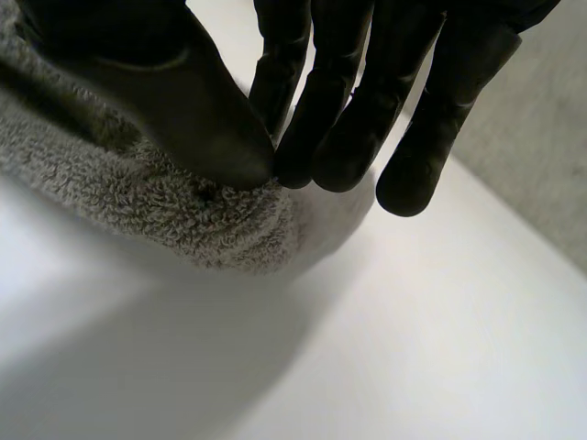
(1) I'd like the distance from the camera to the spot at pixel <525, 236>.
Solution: 55.0 centimetres
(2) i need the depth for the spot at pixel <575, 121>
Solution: 53.6 centimetres
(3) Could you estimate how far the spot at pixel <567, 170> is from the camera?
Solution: 55.8 centimetres
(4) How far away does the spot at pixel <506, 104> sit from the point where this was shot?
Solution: 57.8 centimetres
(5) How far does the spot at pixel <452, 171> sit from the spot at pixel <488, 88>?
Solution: 15.4 centimetres
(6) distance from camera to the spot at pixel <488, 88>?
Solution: 58.6 centimetres
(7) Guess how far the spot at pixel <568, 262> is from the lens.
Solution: 57.3 centimetres
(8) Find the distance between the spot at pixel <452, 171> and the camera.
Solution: 57.2 centimetres
